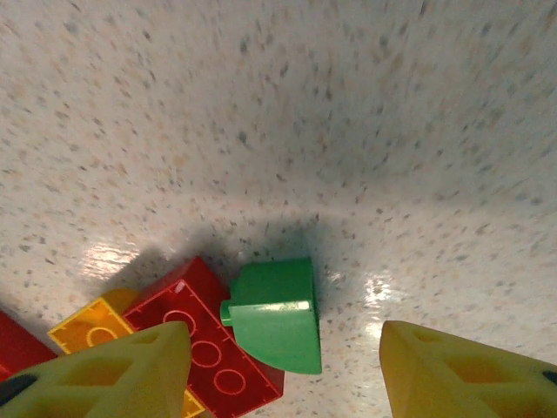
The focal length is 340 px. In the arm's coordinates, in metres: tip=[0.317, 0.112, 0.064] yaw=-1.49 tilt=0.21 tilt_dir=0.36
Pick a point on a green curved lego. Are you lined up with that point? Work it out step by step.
Green curved lego: pixel (277, 316)
Going straight down, the gripper lands at: (288, 295)
Error right in the picture: about -0.004 m
Error up in the picture: about -0.007 m
Picture right, in the arm's axes = (cos(yaw), sin(yaw)) = (cos(-1.49), sin(-1.49)) = (0.081, -0.997)
Picture up, in the arm's axes = (-sin(yaw), cos(yaw)) = (0.997, 0.081)
Move = error right * picture right + error up * picture up = -0.004 * (0.081, -0.997) + (-0.007) * (0.997, 0.081) = (-0.007, 0.003) m
New position = tip + move = (0.317, 0.112) + (-0.007, 0.003) = (0.310, 0.115) m
Length of the move = sqrt((-0.007)^2 + 0.003^2) = 0.008 m
Lined up (within 0.02 m)? 0.008 < 0.02, so yes
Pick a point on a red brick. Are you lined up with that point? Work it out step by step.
Red brick: pixel (204, 347)
Going straight down, the gripper lands at: (288, 295)
Error right in the picture: about -0.033 m
Error up in the picture: about -0.028 m
Picture right, in the arm's axes = (cos(yaw), sin(yaw)) = (cos(-1.49), sin(-1.49)) = (0.081, -0.997)
Picture up, in the arm's axes = (-sin(yaw), cos(yaw)) = (0.997, 0.081)
Move = error right * picture right + error up * picture up = -0.033 * (0.081, -0.997) + (-0.028) * (0.997, 0.081) = (-0.031, 0.031) m
New position = tip + move = (0.317, 0.112) + (-0.031, 0.031) = (0.286, 0.143) m
Length of the move = sqrt((-0.031)^2 + 0.031^2) = 0.044 m
Lined up (within 0.02 m)? 0.044 >= 0.02, so no
